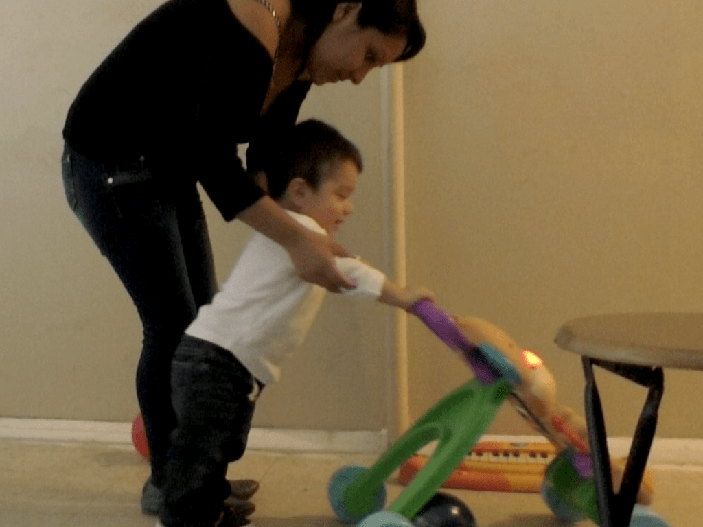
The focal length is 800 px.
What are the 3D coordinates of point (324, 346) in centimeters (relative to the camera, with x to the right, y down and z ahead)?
(-6, 17, 169)

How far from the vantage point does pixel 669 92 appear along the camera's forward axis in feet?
5.08

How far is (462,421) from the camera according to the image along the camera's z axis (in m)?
1.13

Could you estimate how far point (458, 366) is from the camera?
1.66 metres

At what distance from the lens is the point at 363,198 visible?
5.32 ft

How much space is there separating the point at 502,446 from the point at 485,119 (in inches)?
25.2

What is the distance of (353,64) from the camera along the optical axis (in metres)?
1.10

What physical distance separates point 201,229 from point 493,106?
64 cm

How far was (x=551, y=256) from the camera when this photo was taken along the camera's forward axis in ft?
5.25

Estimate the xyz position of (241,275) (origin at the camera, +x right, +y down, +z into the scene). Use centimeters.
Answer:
(-16, 2, 120)

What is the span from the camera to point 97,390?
1.78 metres

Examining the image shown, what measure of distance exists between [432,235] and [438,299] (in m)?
0.13

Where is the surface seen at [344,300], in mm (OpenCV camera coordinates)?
(-14, 76, 1671)

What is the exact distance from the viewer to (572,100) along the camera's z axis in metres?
1.57

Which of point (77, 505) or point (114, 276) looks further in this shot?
point (114, 276)

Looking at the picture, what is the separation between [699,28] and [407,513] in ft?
3.52

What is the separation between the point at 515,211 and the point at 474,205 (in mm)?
81

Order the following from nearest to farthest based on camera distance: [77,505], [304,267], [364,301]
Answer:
[304,267] < [77,505] < [364,301]

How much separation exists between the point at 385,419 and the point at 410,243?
0.37 m

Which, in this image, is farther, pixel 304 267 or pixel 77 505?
pixel 77 505

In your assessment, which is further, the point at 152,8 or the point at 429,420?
the point at 152,8

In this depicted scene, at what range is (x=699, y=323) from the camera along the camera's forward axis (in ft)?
3.02

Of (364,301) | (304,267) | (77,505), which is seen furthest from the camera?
(364,301)
